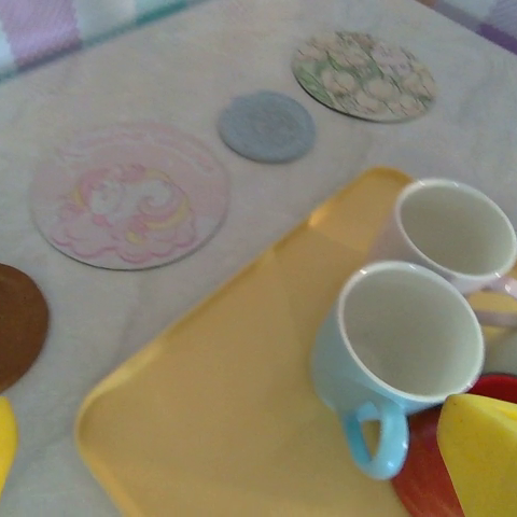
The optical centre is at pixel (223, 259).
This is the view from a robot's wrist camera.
[request] With x right, y down, z forward as the camera axes, give the position of the pale cup relative to the gripper's fingertips in centimeters.
[reply] [16.9, -5.0, 21.4]
